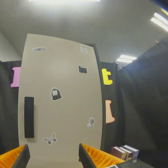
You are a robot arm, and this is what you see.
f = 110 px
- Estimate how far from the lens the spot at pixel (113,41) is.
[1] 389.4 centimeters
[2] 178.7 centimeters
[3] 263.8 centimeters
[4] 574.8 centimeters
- 3
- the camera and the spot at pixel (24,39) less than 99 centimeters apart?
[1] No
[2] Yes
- 1
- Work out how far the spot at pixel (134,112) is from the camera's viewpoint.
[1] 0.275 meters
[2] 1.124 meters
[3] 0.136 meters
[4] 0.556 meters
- 2
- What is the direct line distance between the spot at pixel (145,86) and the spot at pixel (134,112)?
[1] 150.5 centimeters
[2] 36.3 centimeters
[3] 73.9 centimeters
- 2
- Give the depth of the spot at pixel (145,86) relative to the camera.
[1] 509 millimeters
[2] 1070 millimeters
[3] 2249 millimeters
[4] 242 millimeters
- 2
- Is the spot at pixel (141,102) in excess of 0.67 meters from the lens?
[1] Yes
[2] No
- 1
